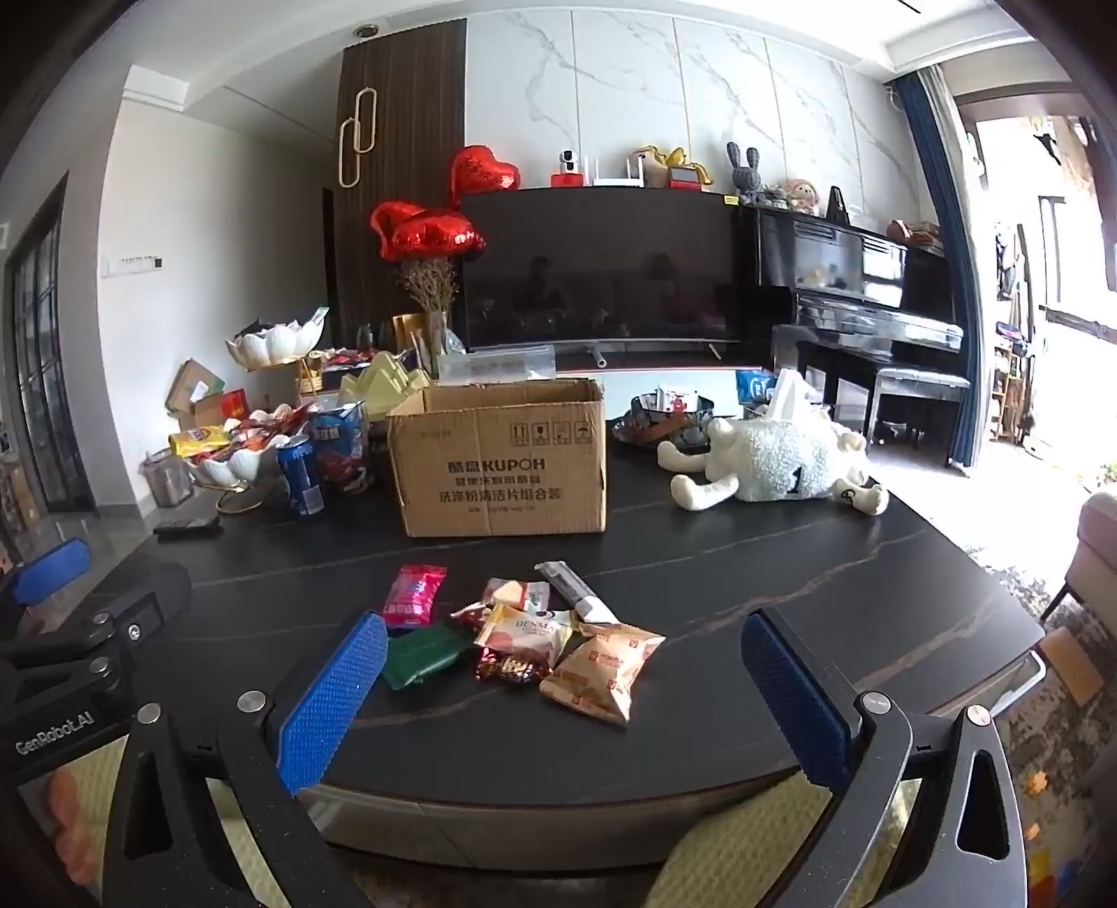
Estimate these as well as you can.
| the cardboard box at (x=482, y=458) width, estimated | 22.8 centimetres. |
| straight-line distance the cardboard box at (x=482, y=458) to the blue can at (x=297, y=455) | 28.4 centimetres. |
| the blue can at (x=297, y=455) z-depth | 50.1 centimetres. |
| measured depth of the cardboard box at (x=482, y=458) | 44.0 centimetres. |
